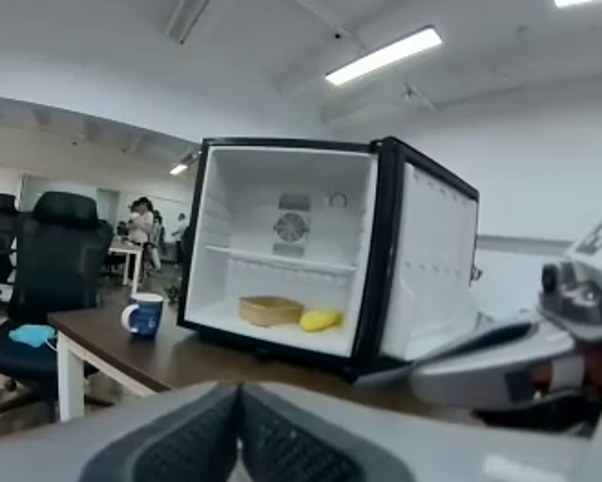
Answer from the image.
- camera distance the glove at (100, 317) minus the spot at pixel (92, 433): Not visible.
